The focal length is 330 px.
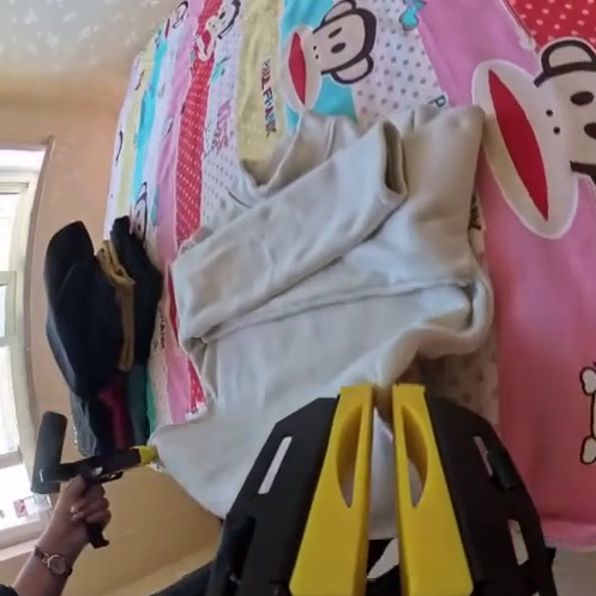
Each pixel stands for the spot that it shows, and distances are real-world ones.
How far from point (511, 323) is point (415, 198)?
13.5cm

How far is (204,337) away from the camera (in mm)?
523

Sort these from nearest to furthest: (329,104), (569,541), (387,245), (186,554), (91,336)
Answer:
(569,541) → (387,245) → (329,104) → (91,336) → (186,554)

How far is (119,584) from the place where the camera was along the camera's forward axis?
3.615 feet

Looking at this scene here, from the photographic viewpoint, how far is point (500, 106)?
26.8 cm

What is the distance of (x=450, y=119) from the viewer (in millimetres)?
270

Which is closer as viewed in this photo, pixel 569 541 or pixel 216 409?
pixel 569 541

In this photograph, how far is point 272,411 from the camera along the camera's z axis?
404mm

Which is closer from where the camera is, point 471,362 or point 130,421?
point 471,362

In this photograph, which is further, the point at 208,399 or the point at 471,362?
the point at 208,399

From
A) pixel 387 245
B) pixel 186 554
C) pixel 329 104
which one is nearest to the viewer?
pixel 387 245

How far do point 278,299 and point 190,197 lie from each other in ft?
1.232

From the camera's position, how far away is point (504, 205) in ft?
0.845

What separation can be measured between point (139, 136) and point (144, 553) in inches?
66.97

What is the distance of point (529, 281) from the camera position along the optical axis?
232mm

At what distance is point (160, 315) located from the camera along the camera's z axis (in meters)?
0.743

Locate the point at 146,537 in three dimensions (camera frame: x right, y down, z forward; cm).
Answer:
(-80.5, 106.3, 128.4)

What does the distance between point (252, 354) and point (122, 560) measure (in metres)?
1.525

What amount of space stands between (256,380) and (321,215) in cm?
22.6

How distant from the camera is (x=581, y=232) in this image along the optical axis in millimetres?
207

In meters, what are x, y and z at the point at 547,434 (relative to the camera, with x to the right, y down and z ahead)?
(0.192, 0.097, 0.194)

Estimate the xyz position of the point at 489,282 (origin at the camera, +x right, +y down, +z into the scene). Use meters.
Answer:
(0.151, -0.020, 0.244)

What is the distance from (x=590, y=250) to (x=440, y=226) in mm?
127
